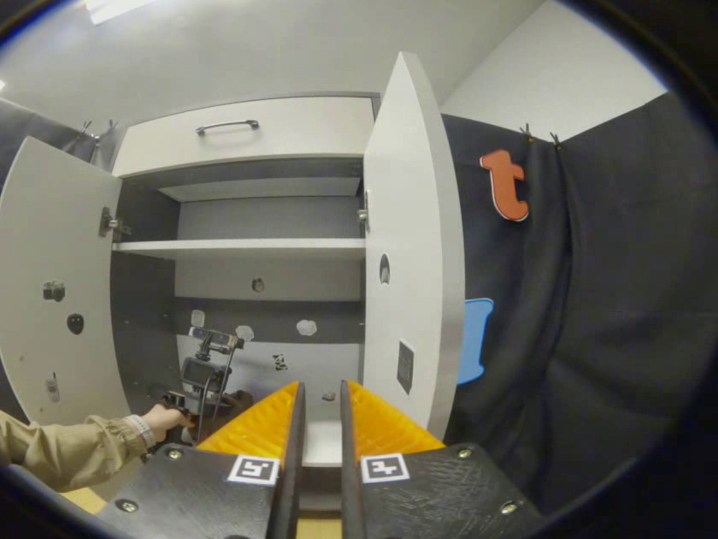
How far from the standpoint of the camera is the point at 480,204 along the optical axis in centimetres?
72.1

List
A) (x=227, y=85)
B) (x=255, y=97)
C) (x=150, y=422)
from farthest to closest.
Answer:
(x=227, y=85) > (x=255, y=97) > (x=150, y=422)

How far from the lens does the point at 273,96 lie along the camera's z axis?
38.3 centimetres

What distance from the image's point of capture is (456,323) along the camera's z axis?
0.135 meters

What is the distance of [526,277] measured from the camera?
0.738 meters

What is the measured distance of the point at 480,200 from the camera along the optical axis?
721 millimetres

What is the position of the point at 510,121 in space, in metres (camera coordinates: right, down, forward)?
(0.870, -0.900, 1.128)

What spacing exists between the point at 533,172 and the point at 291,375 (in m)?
1.041

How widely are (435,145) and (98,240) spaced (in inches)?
19.86

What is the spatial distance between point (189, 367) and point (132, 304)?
24.0 centimetres

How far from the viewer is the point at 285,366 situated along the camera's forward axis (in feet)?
2.086

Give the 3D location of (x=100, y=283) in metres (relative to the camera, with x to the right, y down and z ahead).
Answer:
(-0.433, 0.028, 0.308)

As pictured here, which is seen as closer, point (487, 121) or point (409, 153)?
point (409, 153)

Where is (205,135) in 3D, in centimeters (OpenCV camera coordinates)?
(-25.2, -26.2, 35.9)

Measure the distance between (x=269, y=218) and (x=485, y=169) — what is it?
657 millimetres

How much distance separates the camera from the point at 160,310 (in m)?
0.527

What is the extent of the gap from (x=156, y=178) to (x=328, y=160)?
1.056ft

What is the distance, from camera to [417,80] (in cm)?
14.6

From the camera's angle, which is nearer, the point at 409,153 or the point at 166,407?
the point at 409,153

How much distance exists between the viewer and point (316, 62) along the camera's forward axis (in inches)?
46.92

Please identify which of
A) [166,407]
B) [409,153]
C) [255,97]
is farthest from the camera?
[255,97]

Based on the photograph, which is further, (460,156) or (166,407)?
(460,156)

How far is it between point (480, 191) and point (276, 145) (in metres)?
0.603
